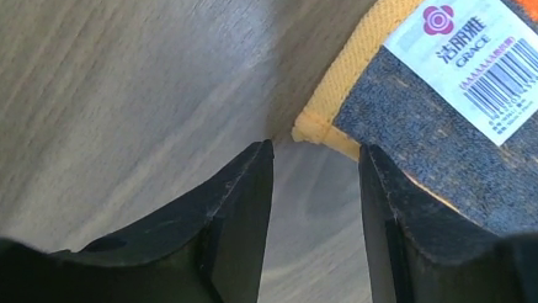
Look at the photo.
The white label: how far in front of the fingers, along the direction the hand points?
about 0.018 m
distance left right from fingers to the white label?
right by 0.043 m
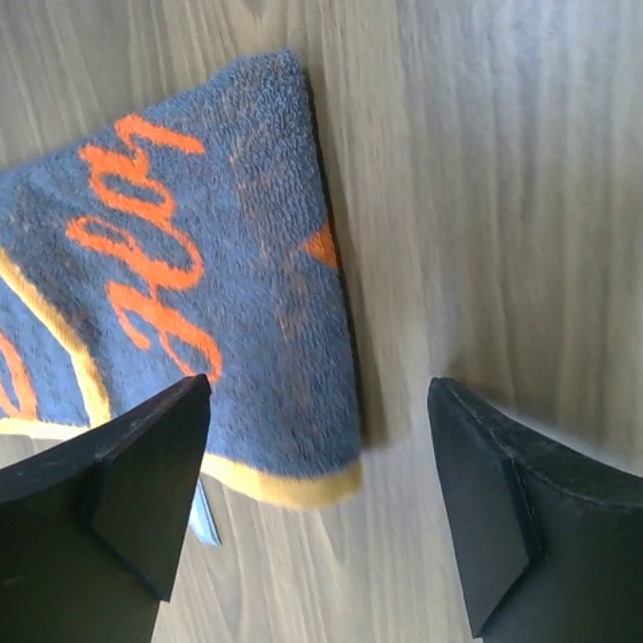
The towel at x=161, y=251: how far in front of the fingers, along the direction the hand points?
about 0.050 m
distance left right from fingers to the towel?
left by 0.054 m
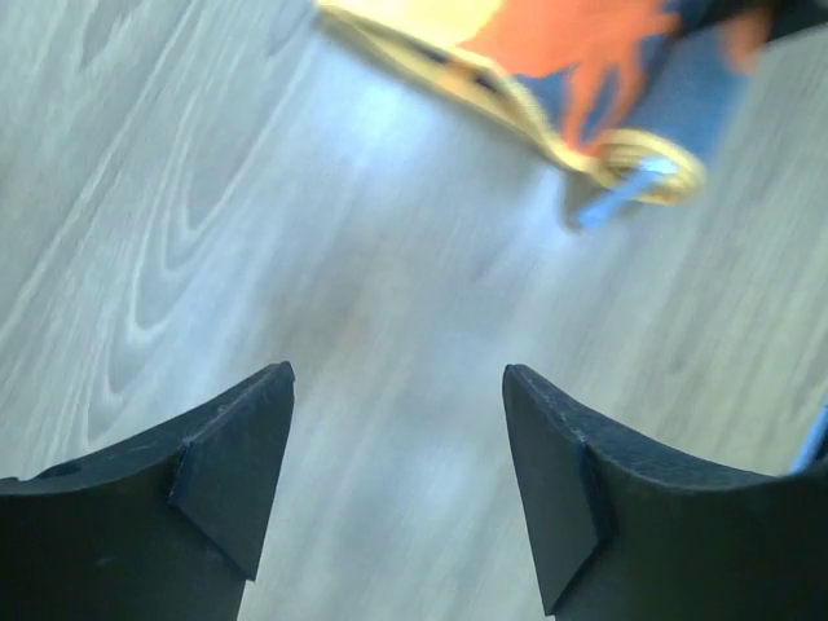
The towel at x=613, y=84: how far in front of the fingers, along the direction the hand points?
about 0.187 m
distance left right from fingers to the towel?
right by 0.113 m
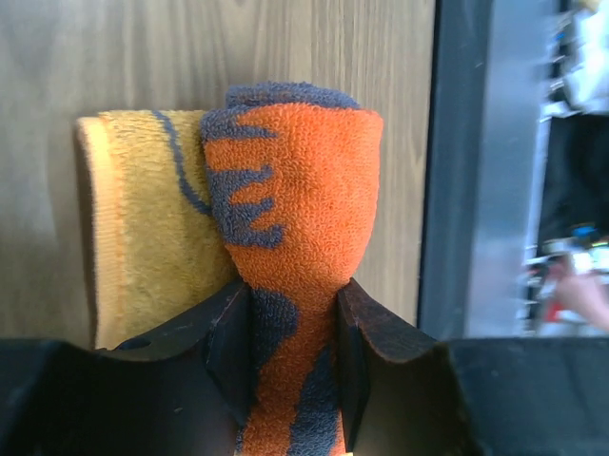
distance left right from fingers to the towel at x=162, y=256?
left by 0.038 m
